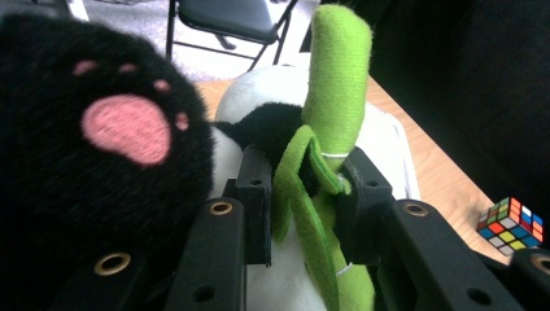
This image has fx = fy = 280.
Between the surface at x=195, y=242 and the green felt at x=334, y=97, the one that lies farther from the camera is the green felt at x=334, y=97.
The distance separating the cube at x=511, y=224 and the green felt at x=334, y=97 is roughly 48.6 centimetres.
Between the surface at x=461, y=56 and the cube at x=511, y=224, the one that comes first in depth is the cube at x=511, y=224.
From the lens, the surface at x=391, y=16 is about 127.4 centimetres away.
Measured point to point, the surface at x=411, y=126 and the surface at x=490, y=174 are 79.2 centimetres apart.
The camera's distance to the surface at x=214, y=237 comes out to 6.3 centimetres.
